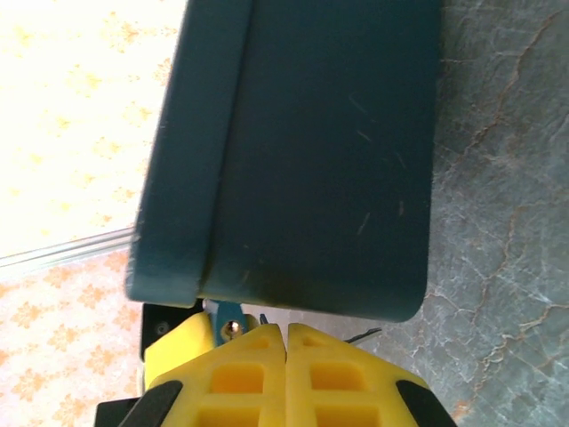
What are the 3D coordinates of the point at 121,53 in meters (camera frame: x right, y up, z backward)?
(-0.237, 0.223, -0.491)

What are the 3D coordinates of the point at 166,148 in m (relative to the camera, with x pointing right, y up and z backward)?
(-0.027, 0.014, -0.076)

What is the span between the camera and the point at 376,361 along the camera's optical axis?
0.233 feet

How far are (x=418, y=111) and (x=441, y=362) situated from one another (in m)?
0.131

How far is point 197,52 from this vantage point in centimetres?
8.1

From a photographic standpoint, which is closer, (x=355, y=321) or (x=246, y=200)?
(x=246, y=200)

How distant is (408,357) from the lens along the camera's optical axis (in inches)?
7.60

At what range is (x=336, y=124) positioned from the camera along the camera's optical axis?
0.289 feet

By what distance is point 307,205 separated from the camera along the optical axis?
0.083 meters

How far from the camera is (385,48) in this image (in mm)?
97

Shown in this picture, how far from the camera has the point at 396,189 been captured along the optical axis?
9.0 cm

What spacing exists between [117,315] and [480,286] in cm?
78.6

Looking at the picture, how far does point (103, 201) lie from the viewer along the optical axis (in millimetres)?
731

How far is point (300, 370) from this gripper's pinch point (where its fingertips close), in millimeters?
26

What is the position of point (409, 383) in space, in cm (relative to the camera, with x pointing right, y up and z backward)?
(2.2, -3.2, -6.3)

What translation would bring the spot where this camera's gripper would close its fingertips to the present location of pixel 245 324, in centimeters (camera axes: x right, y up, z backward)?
(-1.6, -0.8, -3.7)

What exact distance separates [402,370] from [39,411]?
2.689 feet

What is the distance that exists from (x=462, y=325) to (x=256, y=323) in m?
0.089

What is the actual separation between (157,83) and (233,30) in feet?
1.740

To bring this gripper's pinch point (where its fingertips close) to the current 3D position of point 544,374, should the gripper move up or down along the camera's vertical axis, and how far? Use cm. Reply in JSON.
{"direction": "down", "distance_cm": 2.2}

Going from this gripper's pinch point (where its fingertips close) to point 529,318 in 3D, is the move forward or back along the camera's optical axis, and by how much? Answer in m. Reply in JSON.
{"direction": "forward", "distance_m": 0.027}

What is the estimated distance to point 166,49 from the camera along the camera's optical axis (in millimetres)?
510

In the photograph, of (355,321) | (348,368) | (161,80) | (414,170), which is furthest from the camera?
(161,80)

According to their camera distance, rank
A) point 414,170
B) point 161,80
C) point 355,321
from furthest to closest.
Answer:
point 161,80, point 355,321, point 414,170

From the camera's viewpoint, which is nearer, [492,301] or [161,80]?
[492,301]

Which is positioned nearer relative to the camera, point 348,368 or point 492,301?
point 348,368

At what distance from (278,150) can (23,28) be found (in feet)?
1.678
